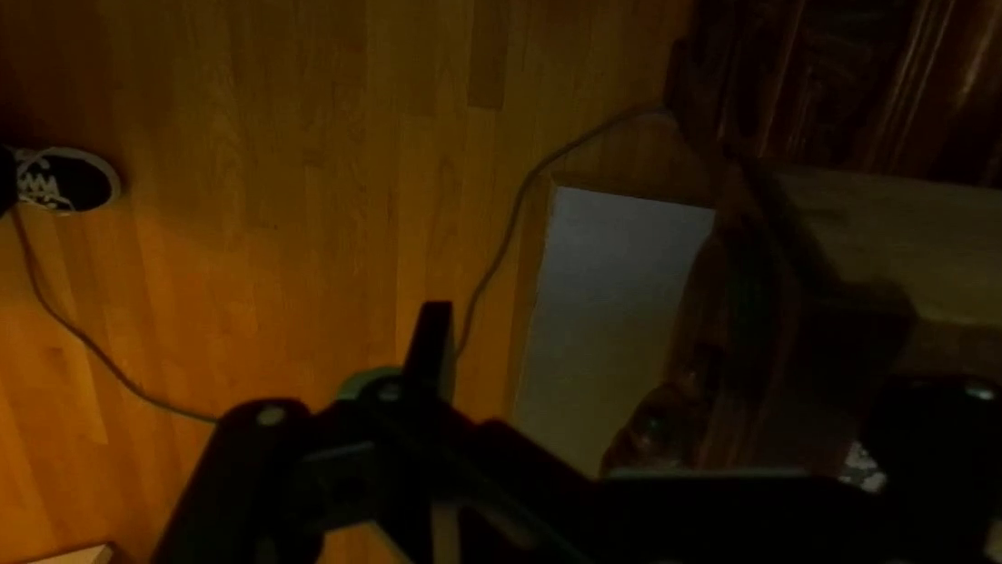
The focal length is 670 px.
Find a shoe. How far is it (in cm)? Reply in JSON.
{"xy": [68, 183], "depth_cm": 120.4}
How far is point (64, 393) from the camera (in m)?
1.513
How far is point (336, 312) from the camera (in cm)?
130.9
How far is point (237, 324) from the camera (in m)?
1.355
